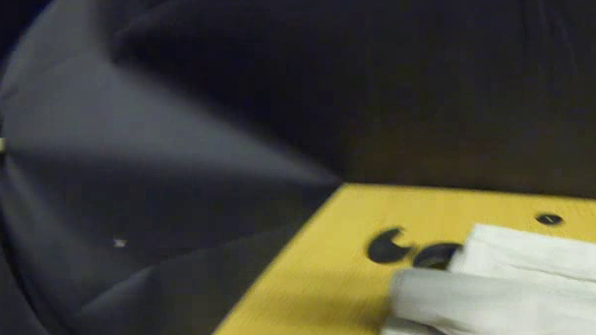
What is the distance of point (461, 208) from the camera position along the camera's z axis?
27.0 centimetres

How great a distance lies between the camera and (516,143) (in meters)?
0.23

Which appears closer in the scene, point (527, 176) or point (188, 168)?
point (527, 176)

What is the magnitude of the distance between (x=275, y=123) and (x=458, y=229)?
0.22 m

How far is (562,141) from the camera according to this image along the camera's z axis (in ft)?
0.68

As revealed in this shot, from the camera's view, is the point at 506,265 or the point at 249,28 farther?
the point at 249,28

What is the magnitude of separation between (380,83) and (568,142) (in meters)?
0.18

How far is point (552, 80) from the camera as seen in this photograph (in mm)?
181

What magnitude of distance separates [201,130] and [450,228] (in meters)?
0.29

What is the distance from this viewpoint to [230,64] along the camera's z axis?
0.989 feet

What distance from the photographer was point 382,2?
212 millimetres

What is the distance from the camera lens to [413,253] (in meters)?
0.22

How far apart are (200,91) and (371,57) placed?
18.8 cm

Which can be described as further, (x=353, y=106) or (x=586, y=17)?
(x=353, y=106)

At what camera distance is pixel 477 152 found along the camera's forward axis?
0.26 meters

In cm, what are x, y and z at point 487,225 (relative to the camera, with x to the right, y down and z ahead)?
(16.1, 5.4, 23.0)

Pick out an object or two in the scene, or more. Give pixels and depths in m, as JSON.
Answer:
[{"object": "table", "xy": [290, 321], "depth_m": 0.184}]

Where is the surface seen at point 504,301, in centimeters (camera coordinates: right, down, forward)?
(9.4, 7.1, 11.1)
